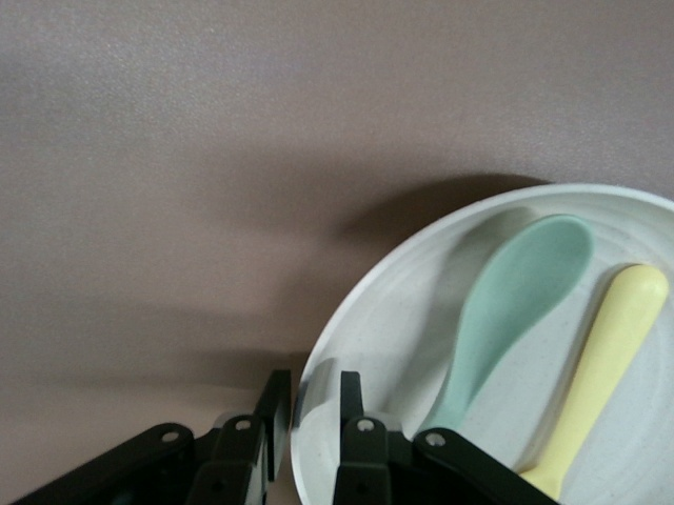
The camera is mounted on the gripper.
1. Where along the depth axis is pixel <131, 253>, counting from the camera?
15.4cm
2. Please tell me the depth of the plate seen at <400, 316> as seen from the camera.
17.2cm
3. How far off is the spoon seen at <516, 295> from whoever took this picture?
16.1cm
4. Calculate the distance from pixel <317, 82> to pixel <434, 360>.
12.3cm
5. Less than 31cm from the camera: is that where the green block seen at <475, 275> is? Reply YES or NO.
green block not visible
